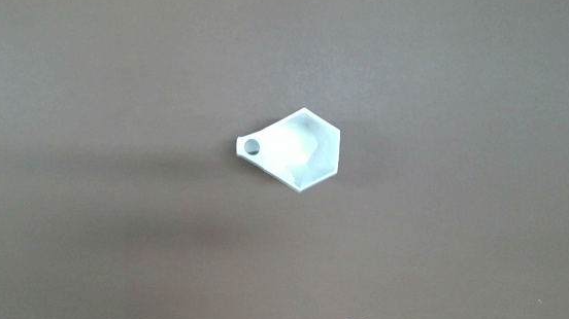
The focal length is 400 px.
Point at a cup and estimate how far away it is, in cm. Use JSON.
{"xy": [295, 147], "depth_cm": 49.6}
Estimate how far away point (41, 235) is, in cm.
55.1
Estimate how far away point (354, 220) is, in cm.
53.5
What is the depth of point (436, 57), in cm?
49.5
